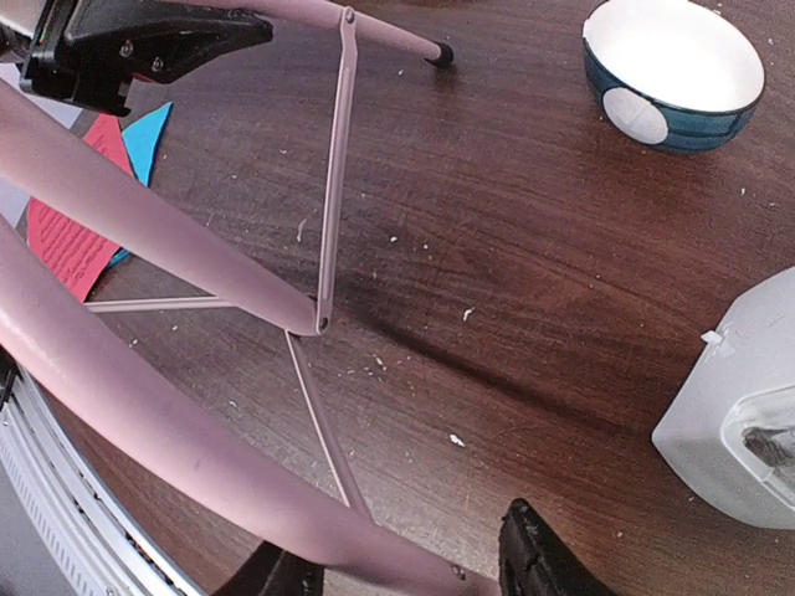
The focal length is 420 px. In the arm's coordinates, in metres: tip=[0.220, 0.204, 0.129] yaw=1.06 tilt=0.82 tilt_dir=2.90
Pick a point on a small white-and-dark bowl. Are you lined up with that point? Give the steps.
Small white-and-dark bowl: at (675, 73)
Going straight down, the gripper lands at: (410, 520)
Gap right in the picture ≈ 0.151 m
Gap up in the picture ≈ 0.211 m
Picture right, in the arm's axes = (cos(yaw), sin(yaw)) = (cos(1.06), sin(1.06)) = (0.489, 0.872)
Picture up, in the arm's axes = (-sin(yaw), cos(yaw)) = (-0.872, 0.489)
Move = gap right × picture right + gap up × picture up = 0.151 × (0.489, 0.872) + 0.211 × (-0.872, 0.489) = (-0.110, 0.235) m
Target = tip + move = (0.220, 0.204) + (-0.110, 0.235) = (0.110, 0.439) m
Length of the move = √((-0.110)² + 0.235²) = 0.259 m
Lined up (within 0.02 m)? 0.259 ≥ 0.02, so no
